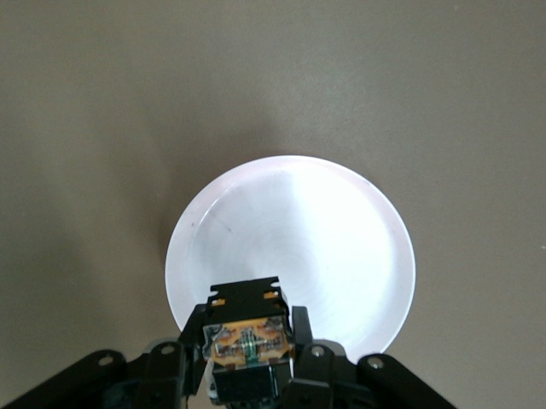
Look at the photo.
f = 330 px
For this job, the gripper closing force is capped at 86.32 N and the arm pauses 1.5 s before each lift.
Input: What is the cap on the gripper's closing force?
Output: The closing force is capped at 86.32 N.
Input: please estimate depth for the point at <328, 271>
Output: 25.7 cm
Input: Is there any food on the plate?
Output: No, there is no food to be seen on the plate.
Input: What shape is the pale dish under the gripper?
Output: The dish is round.
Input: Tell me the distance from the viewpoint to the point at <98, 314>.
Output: 26.7 cm
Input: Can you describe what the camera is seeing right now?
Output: A pale, shiny plate with a slight pinkish tint sits on a plain grey-brown surface. A black gripper with a clear housing and some orange parts reaches in from the bottom and covers part of the plate. Light reflects brightly off the plate, and a soft shadow falls on the surface beside it.
